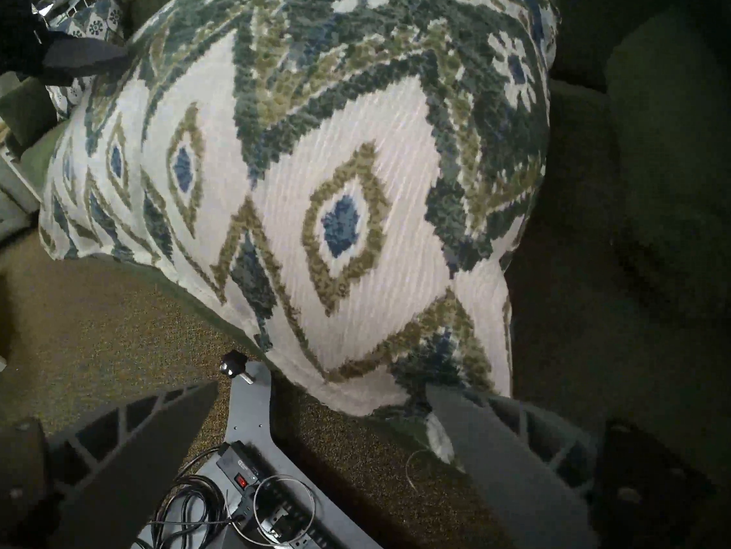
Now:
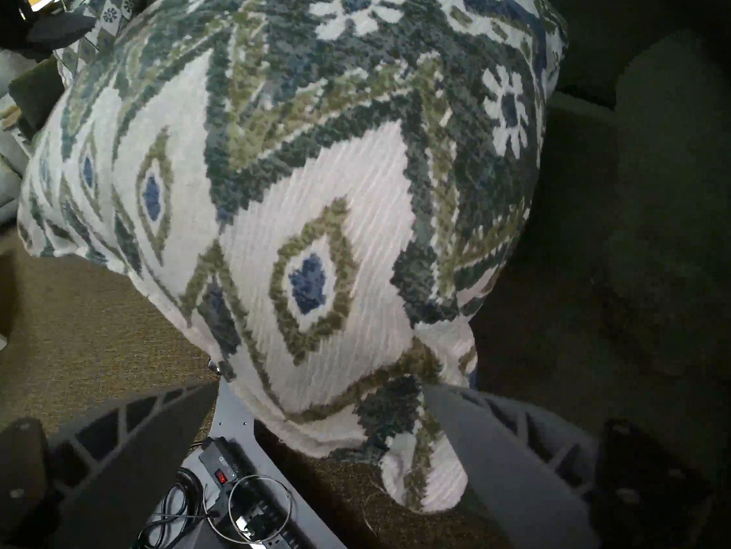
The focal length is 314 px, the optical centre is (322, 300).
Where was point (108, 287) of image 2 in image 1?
[108, 302]
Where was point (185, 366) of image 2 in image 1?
[192, 374]
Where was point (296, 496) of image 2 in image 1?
[320, 495]
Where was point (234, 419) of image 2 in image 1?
[249, 422]
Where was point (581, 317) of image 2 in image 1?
[602, 278]
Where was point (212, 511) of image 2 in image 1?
[236, 516]
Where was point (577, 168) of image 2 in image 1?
[577, 144]
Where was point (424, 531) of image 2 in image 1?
[449, 520]
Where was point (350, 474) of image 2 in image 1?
[369, 469]
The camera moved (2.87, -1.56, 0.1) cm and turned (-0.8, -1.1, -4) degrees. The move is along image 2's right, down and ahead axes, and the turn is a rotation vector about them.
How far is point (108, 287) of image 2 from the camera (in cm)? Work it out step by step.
Same point in image 1: (108, 302)
Lens distortion: too large to triangulate
Depth by eye ≈ 114.5 cm
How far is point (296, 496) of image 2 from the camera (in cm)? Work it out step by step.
Same point in image 1: (320, 495)
Lens distortion: too large to triangulate
Depth by eye ≈ 56.0 cm
